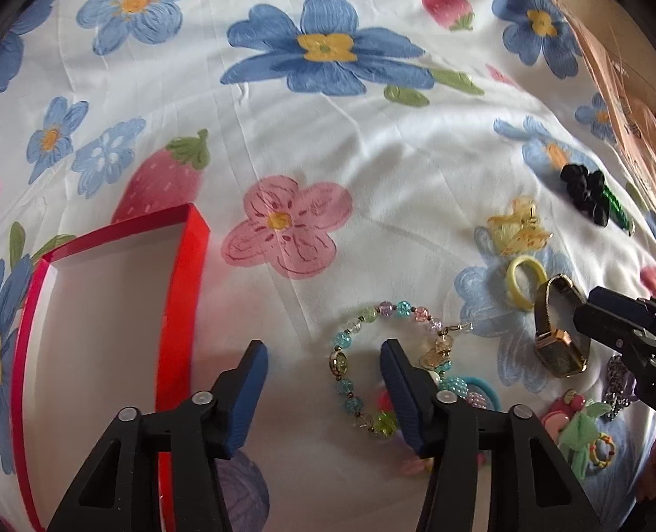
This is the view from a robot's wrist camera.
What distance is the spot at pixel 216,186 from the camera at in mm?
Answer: 180 millimeters.
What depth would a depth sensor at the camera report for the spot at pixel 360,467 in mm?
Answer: 95 millimeters.
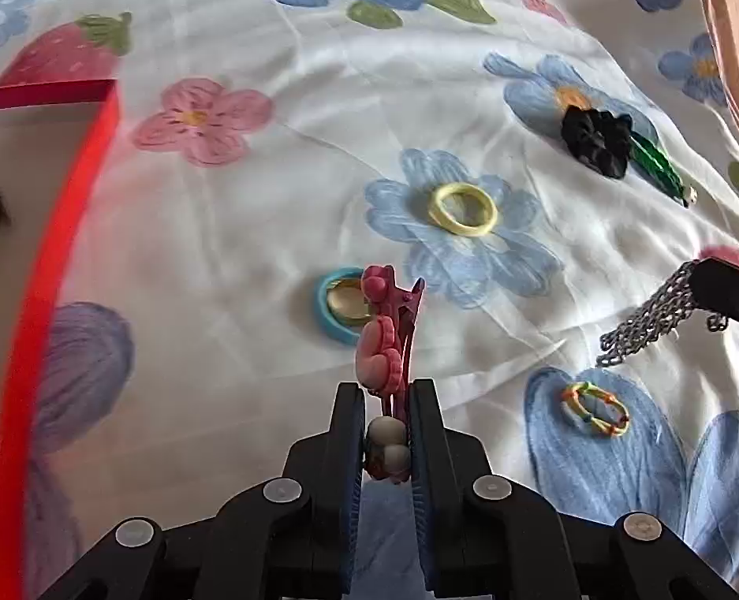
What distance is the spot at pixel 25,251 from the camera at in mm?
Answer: 187 millimeters.
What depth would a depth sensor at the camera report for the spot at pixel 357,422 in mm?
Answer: 108 millimeters.
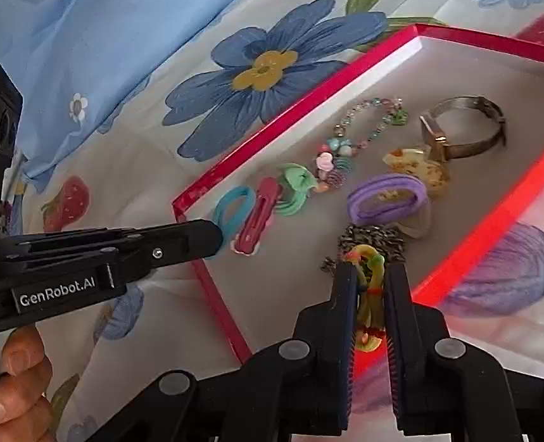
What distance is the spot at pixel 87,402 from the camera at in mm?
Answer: 249 millimeters.
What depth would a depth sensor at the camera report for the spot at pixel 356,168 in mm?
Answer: 274 millimeters.
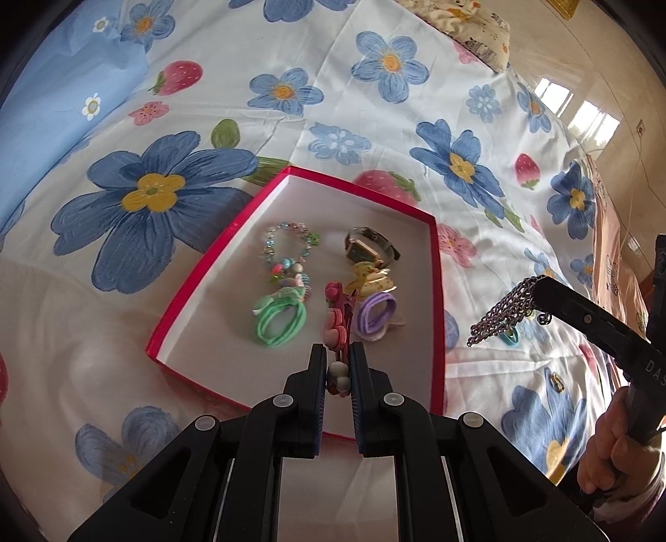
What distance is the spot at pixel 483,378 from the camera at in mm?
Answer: 217 millimeters.
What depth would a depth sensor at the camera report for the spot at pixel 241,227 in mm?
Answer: 243 millimeters.
